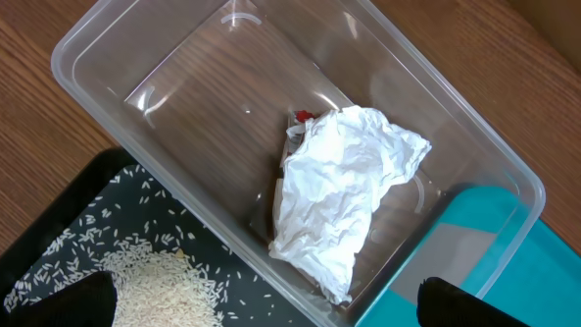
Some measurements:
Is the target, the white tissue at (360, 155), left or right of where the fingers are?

right

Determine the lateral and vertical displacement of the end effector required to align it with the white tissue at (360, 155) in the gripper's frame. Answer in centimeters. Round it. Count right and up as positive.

[8, -3]

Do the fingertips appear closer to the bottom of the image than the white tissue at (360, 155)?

yes

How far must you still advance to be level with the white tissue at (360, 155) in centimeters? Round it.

19

